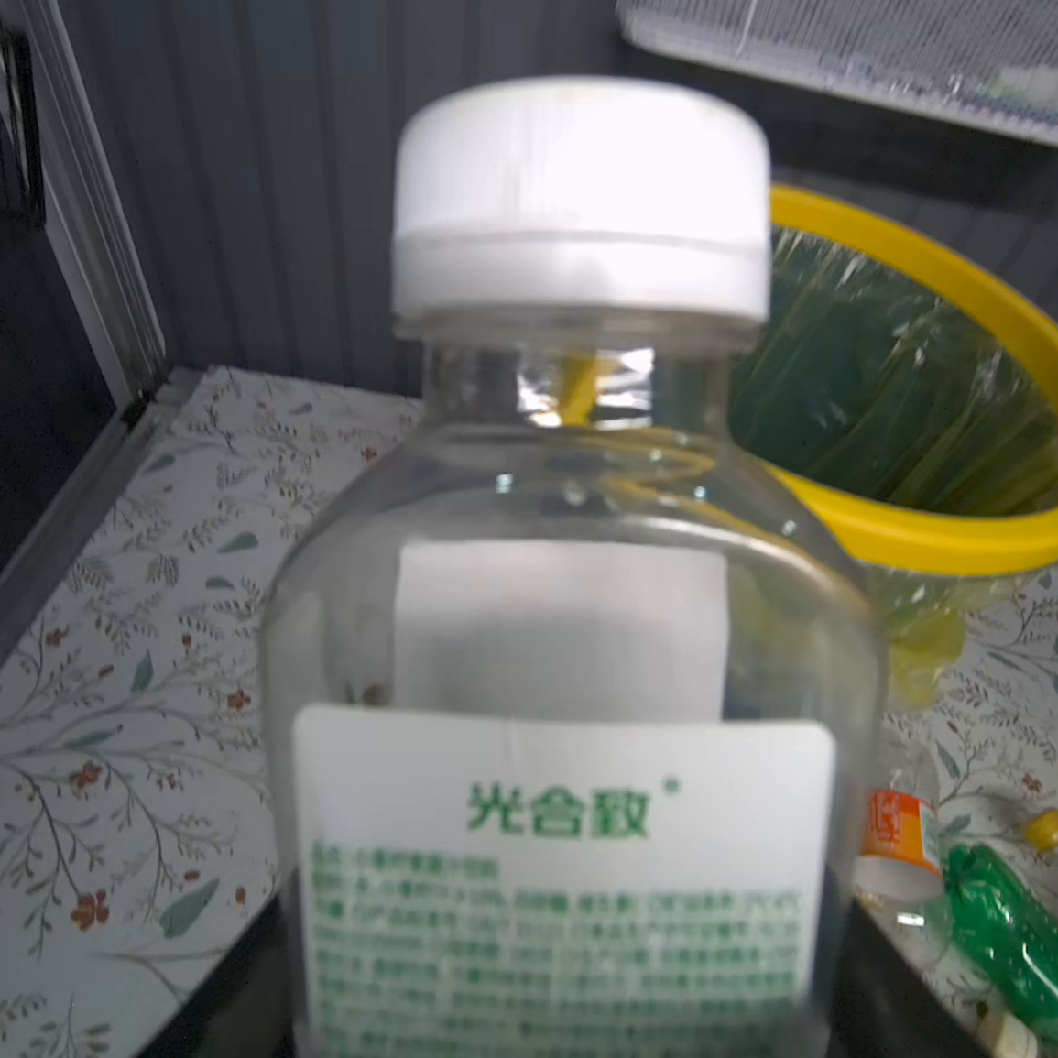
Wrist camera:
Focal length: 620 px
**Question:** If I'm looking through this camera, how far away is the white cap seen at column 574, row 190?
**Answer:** The white cap seen at column 574, row 190 sits about 5.8 centimetres away.

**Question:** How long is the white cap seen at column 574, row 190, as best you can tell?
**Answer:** 4.0 centimetres.

